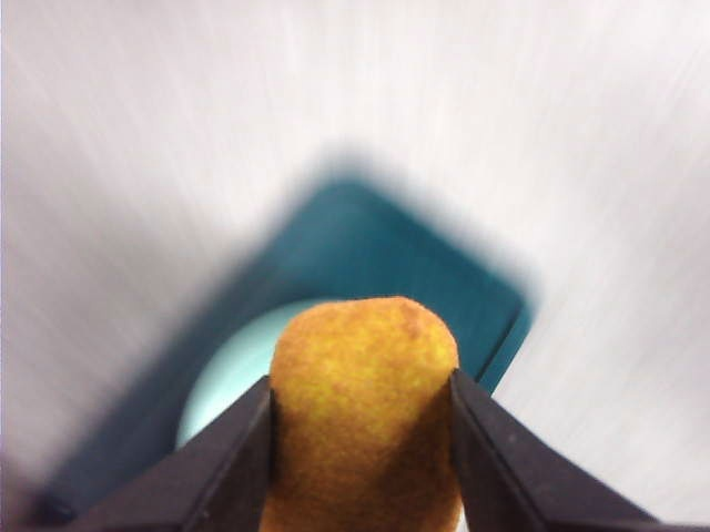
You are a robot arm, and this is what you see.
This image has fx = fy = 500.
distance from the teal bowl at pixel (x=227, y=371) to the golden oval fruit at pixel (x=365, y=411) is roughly 18.9 cm
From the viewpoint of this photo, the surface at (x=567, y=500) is 7.1 cm away.
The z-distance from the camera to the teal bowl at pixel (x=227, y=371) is 27.4 cm.
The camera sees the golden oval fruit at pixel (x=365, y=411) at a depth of 10.2 cm.
